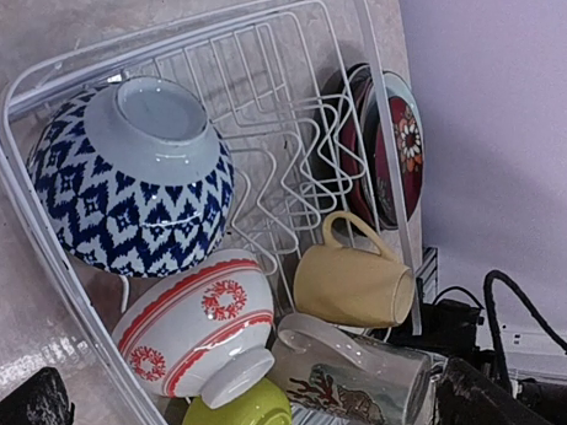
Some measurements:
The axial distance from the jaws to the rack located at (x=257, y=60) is 36 centimeters.
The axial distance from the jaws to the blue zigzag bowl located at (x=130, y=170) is 10 centimeters.
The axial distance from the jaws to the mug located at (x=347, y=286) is 24 centimeters.
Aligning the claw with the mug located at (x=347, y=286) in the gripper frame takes 9 centimeters to the right and 17 centimeters down.
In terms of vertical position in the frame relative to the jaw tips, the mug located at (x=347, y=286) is further up.
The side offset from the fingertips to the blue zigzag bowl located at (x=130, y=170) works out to 5 centimeters to the left.
